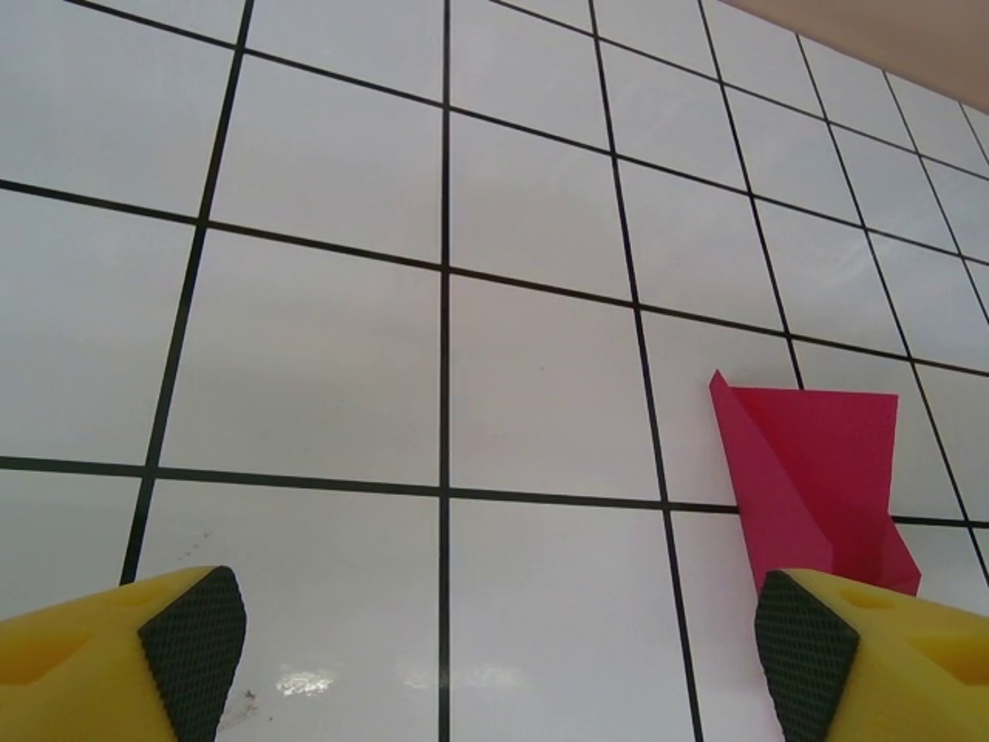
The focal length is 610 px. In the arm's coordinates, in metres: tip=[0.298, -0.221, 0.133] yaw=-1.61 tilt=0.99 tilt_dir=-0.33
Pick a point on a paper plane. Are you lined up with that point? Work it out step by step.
Paper plane: pixel (812, 472)
Going straight down, the gripper lands at: (347, 640)
Offset right in the image ≈ 0.213 m
Offset up in the image ≈ 0.078 m
Image right, in the arm's axes = (cos(yaw), sin(yaw)) = (cos(-1.61), sin(-1.61)) = (-0.039, -0.999)
Image up, in the arm's axes = (-sin(yaw), cos(yaw)) = (0.999, -0.039)
Move = offset right × image right + offset up × image up = 0.213 × (-0.039, -0.999) + 0.078 × (0.999, -0.039) = (0.070, -0.216) m
Goal = tip + move = (0.298, -0.221) + (0.070, -0.216) = (0.368, -0.437) m
Length of the move = √(0.070² + (-0.216)²) = 0.227 m
Lined up (within 0.02 m)? 0.227 ≥ 0.02, so no
